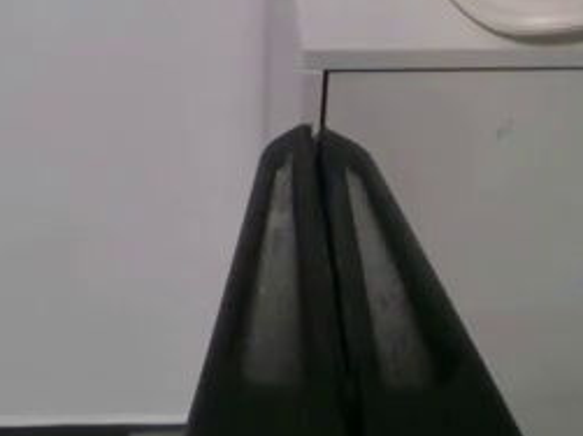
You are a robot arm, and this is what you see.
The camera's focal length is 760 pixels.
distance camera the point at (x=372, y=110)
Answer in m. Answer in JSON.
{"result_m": 0.350}
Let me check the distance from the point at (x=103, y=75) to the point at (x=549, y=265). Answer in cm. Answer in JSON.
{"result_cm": 40.3}
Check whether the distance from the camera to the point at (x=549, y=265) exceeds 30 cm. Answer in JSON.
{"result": true}
